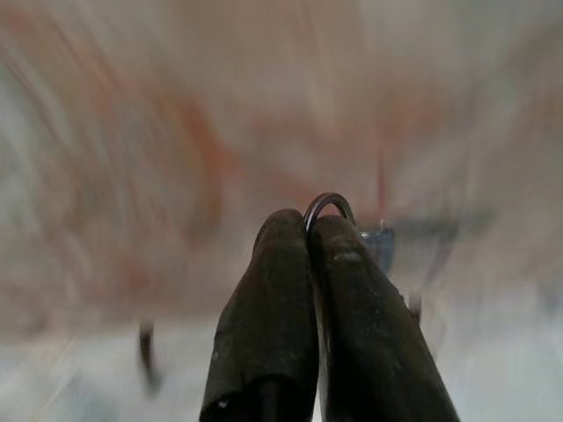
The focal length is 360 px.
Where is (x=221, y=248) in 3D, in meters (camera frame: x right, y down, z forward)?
(-0.049, 0.037, 0.296)

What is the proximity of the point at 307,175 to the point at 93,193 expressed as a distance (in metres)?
0.13

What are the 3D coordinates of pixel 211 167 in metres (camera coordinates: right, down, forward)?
(-0.040, -0.022, 0.211)

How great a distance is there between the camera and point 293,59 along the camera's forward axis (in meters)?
0.15

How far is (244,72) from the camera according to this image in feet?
0.52

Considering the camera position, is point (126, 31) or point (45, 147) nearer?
point (126, 31)

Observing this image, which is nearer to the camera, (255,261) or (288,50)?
(255,261)

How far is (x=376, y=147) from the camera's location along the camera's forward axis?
0.687 ft

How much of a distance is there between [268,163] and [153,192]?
0.249 ft

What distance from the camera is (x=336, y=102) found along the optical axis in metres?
0.18

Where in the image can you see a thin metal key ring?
(325, 201)

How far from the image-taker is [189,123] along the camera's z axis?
181mm

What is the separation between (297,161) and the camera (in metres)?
0.21

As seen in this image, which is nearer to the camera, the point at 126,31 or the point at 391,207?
the point at 126,31

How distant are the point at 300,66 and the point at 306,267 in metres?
0.12

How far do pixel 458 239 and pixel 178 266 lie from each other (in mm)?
261

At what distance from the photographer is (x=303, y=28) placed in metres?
0.14

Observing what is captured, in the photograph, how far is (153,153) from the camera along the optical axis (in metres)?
0.20
